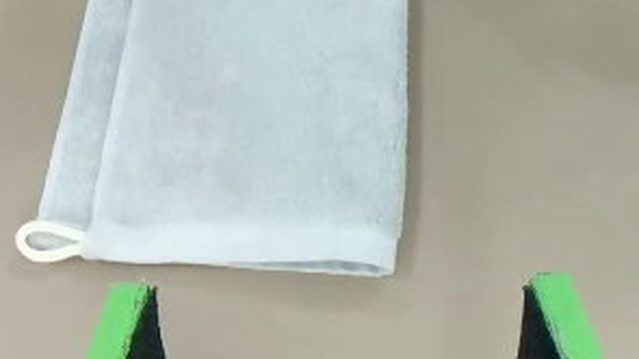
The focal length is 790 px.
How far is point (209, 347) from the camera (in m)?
0.357
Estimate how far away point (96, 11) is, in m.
0.450
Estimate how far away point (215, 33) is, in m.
0.440
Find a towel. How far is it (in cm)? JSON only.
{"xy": [230, 135], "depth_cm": 40.9}
